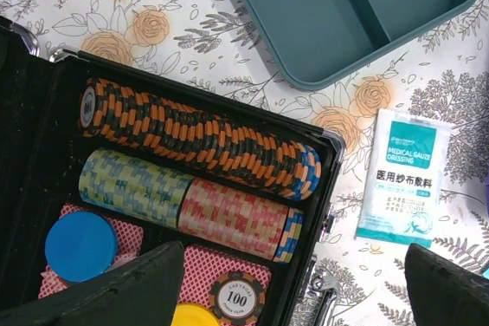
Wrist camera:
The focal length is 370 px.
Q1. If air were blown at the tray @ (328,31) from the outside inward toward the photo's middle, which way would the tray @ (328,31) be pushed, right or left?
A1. left

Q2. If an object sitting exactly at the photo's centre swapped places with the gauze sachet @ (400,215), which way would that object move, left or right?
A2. right

